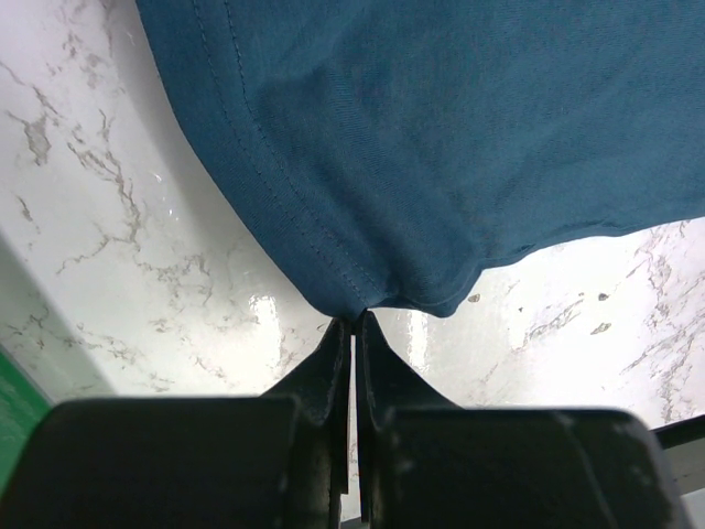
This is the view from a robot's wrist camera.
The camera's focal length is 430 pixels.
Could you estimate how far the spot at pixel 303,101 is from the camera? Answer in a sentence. In this image, the depth of the spot at pixel 303,101 is roughly 0.116m.
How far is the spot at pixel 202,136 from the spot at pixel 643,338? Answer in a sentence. The spot at pixel 202,136 and the spot at pixel 643,338 sit about 0.245m from each other.
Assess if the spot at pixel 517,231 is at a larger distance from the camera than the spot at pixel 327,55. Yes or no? yes
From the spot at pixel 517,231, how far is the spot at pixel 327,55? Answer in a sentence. The actual distance between the spot at pixel 517,231 and the spot at pixel 327,55 is close to 0.092m.
